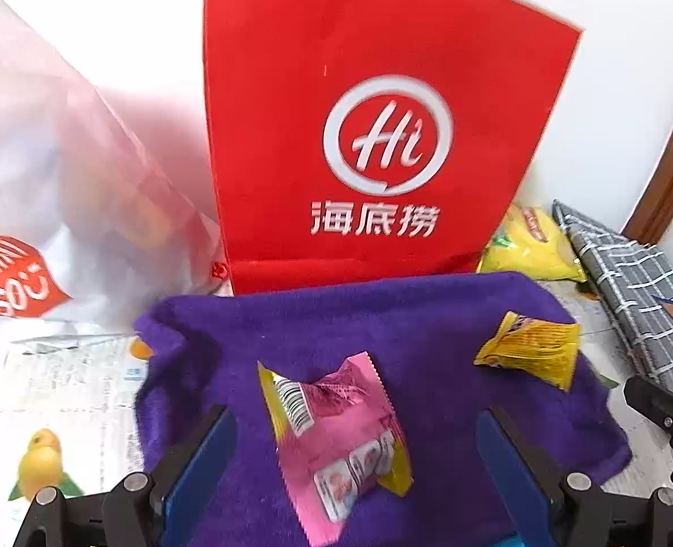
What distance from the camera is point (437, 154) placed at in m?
0.22

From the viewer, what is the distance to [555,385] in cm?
24.4

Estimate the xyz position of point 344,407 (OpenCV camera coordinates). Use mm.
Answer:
(4, 69, 171)

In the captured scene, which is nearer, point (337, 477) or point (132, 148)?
point (337, 477)

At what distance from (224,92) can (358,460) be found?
0.682 feet

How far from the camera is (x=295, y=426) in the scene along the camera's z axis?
167mm

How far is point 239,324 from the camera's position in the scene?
0.844ft

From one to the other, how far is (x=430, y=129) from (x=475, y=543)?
24.8 centimetres

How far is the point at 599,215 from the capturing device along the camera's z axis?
0.47m

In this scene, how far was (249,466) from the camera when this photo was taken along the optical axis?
195 mm

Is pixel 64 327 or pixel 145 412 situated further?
pixel 64 327

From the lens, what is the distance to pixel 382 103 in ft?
0.62

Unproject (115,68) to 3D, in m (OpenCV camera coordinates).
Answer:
(-0.194, -0.187, 0.222)

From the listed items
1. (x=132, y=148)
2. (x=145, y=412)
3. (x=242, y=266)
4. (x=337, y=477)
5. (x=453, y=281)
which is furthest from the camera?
(x=453, y=281)

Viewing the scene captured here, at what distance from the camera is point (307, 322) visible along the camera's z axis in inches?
10.78

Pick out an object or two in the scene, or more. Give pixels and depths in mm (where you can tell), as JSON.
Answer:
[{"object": "pink snack packet", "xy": [339, 433], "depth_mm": 161}, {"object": "white plastic bag", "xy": [22, 177]}, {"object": "purple towel", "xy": [419, 313], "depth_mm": 297}, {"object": "yellow packet", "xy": [530, 356], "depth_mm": 237}]

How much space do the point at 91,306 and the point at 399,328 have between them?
0.24m

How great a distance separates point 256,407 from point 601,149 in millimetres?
544
